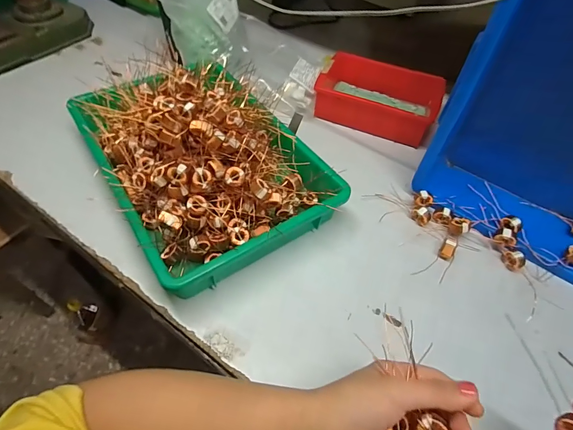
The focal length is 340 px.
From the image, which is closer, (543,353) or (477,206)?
(543,353)

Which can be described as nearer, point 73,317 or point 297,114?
point 297,114

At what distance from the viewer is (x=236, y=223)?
1.332ft

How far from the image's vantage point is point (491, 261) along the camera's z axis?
44.1 cm

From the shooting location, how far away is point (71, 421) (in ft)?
0.839

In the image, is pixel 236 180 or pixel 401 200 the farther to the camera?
pixel 401 200

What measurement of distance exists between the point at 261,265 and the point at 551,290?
334 millimetres

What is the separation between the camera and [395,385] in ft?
0.825

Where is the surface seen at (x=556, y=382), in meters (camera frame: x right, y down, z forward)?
(0.288, 0.179, 0.367)

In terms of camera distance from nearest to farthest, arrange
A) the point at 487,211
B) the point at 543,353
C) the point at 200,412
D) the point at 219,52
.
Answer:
the point at 200,412 < the point at 543,353 < the point at 487,211 < the point at 219,52

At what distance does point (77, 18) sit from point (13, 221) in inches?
19.90

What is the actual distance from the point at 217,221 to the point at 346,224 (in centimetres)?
17.3

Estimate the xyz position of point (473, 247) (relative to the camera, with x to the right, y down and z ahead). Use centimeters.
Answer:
(24.8, 4.3, 45.6)

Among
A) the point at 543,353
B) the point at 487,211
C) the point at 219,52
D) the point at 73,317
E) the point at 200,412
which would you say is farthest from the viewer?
the point at 73,317

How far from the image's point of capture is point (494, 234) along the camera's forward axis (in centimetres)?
43.8

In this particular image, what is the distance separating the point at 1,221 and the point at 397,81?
39.80 inches

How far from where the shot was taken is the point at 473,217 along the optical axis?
1.509 feet

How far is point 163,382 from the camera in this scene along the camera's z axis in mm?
267

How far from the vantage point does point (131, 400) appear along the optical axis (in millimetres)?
261

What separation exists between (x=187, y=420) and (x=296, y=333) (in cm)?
15.0

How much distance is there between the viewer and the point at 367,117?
1.856 feet

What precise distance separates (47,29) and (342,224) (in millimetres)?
712

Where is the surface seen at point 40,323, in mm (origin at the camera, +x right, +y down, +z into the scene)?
(-767, 339, 1070)
